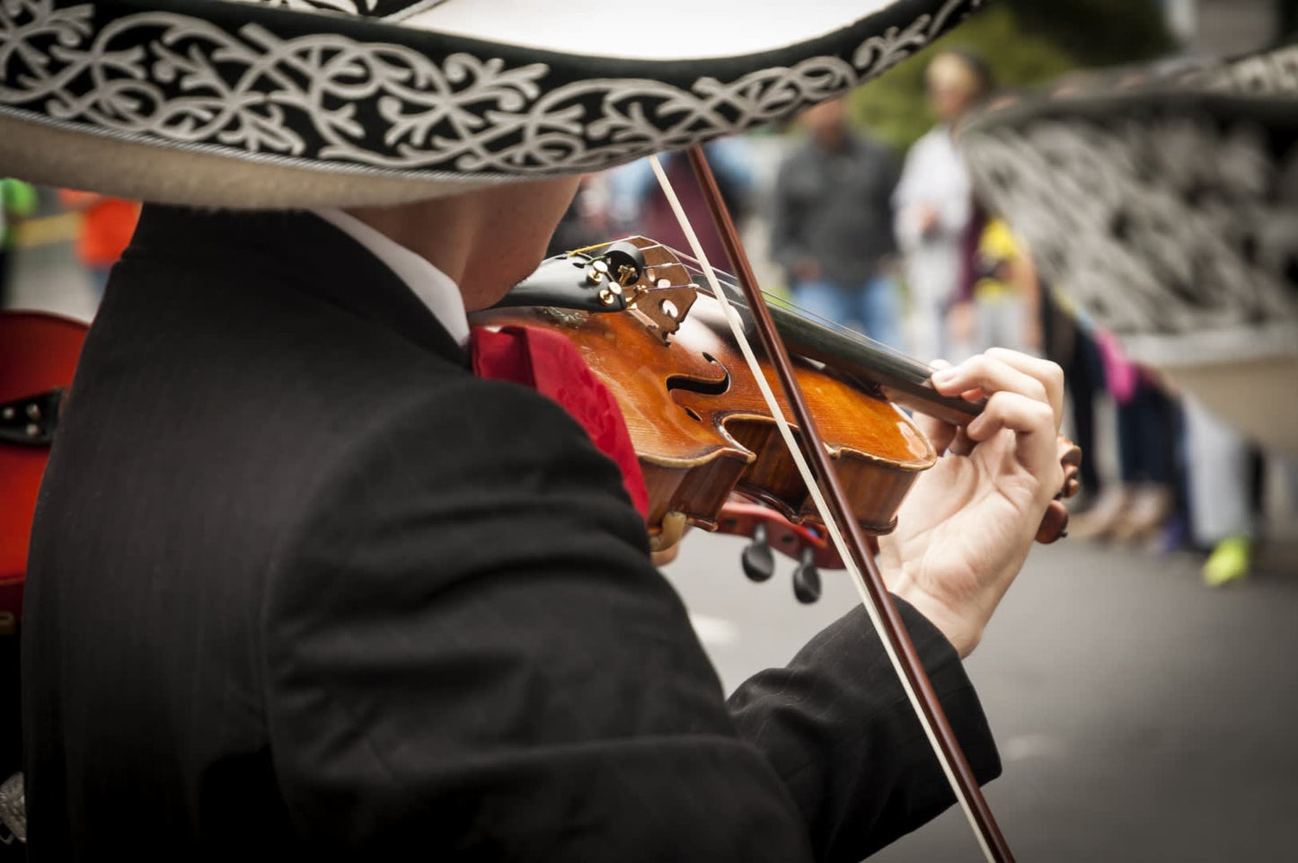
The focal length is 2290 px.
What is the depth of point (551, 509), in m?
0.74
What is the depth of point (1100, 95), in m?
1.13
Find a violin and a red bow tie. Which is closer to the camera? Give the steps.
Violin: pixel (727, 403), depth ≈ 104.9 cm
Red bow tie: pixel (562, 387), depth ≈ 87.1 cm
Compare the depths: 87.1 < 104.9
Closer to the camera: red bow tie
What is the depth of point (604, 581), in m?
0.74
